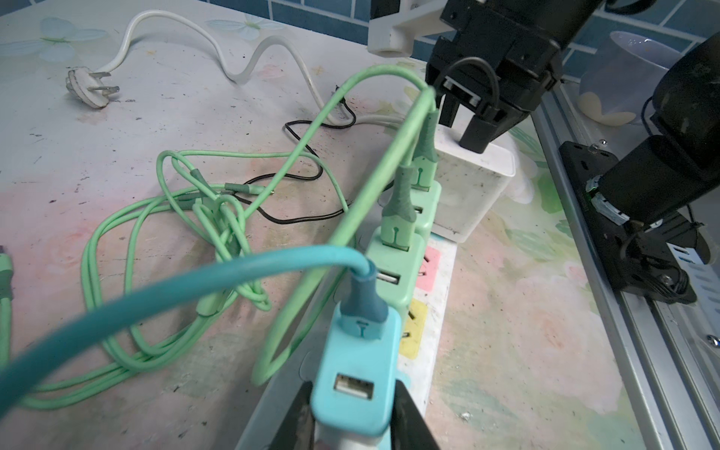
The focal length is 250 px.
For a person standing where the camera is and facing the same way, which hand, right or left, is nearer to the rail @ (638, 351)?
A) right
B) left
A) right
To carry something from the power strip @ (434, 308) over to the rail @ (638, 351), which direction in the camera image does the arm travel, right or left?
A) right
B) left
A) right
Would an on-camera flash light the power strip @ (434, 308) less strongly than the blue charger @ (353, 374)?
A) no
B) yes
B) yes
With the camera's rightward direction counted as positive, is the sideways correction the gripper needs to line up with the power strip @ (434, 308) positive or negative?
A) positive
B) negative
A) positive
